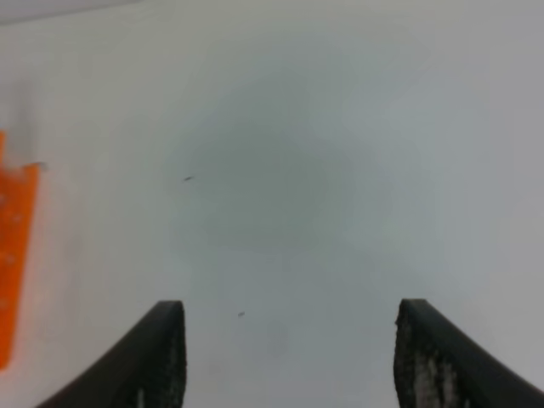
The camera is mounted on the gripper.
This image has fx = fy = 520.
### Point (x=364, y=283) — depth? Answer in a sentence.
Point (x=364, y=283) appears at a camera distance of 35.0 cm.

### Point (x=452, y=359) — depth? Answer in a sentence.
Point (x=452, y=359) appears at a camera distance of 8.9 cm.

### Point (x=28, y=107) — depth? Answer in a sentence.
Point (x=28, y=107) appears at a camera distance of 47.2 cm.

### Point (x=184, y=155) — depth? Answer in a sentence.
Point (x=184, y=155) appears at a camera distance of 42.6 cm.

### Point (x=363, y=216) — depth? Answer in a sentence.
Point (x=363, y=216) appears at a camera distance of 37.6 cm.

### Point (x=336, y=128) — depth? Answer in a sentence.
Point (x=336, y=128) appears at a camera distance of 42.0 cm.

